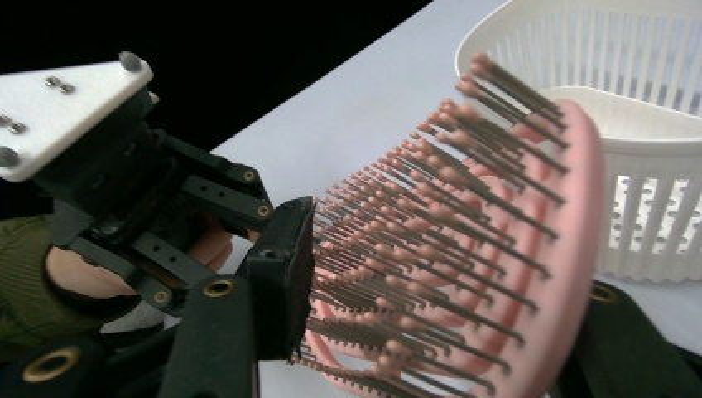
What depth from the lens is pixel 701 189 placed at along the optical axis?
0.123m

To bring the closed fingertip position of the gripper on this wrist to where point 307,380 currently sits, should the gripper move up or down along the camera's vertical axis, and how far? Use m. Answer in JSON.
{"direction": "down", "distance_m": 0.106}

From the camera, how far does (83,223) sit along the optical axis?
0.163m

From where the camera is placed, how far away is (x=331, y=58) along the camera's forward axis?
1.036 meters

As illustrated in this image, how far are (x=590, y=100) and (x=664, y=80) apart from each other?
0.149 feet

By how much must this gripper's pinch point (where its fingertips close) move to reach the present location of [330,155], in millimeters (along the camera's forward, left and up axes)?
(258, 29, 51)

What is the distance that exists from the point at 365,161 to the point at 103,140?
8.94 inches

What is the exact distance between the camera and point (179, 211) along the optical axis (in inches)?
7.32

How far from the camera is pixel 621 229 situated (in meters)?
0.154

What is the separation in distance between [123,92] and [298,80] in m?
0.953

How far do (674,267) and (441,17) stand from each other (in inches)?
16.28

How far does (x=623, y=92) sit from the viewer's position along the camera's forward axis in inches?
8.59

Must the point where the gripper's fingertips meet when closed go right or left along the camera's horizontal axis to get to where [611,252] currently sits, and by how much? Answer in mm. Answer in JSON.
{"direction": "right", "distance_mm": 116}

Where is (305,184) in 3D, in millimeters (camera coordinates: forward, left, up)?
(354, 44, 13)

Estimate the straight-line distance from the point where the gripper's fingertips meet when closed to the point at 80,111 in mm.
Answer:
111

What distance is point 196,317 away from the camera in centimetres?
5.6

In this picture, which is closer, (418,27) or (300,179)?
(300,179)

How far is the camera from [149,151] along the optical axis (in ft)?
0.548

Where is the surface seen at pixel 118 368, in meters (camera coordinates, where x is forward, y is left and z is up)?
(0.054, 0.035, -0.026)

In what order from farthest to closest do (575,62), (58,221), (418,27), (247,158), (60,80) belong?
(418,27)
(247,158)
(575,62)
(58,221)
(60,80)

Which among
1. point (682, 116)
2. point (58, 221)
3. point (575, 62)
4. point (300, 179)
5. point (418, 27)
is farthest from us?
point (418, 27)

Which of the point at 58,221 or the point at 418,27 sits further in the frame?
the point at 418,27

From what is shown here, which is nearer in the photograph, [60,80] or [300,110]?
[60,80]

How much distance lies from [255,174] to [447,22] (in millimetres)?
387

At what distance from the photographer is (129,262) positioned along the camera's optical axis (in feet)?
0.513

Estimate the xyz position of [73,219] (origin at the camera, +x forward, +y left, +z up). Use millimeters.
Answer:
(165, 128, -10)

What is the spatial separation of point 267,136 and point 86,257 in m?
0.312
